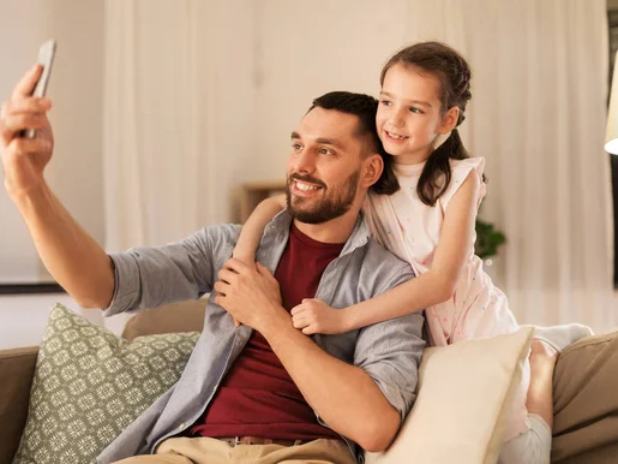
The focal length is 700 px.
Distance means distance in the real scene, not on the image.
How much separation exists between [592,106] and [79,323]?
8.07ft

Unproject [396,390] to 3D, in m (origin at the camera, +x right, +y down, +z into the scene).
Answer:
(0.16, 0.29, 1.30)

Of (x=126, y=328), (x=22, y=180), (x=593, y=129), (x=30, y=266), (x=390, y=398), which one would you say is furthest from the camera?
(x=593, y=129)

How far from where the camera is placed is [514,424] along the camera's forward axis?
53.9 inches

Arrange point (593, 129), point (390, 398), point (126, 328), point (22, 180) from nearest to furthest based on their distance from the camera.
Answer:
point (22, 180) < point (390, 398) < point (126, 328) < point (593, 129)

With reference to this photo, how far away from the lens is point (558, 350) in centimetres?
161

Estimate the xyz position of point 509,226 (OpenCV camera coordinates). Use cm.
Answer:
(93, -2, 327)

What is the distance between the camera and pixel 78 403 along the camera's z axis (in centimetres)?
159

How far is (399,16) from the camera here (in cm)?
372

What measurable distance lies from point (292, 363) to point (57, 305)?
755mm

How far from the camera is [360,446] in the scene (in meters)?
1.39

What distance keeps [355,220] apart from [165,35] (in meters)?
1.90

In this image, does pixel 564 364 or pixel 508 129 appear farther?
pixel 508 129

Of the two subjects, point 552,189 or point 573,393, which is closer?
point 573,393

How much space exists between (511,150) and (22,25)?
7.12 ft

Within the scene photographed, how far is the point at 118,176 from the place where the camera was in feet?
9.44

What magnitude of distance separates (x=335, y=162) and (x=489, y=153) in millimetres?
1916

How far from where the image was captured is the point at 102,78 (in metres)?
2.99

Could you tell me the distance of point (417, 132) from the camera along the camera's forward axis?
1.52 meters

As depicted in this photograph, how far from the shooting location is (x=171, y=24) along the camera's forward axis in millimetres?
3227

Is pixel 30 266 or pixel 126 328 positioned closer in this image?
pixel 126 328

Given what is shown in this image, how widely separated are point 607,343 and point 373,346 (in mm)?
513

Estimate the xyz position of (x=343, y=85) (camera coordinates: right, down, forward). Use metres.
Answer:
(0.19, -0.80, 3.87)
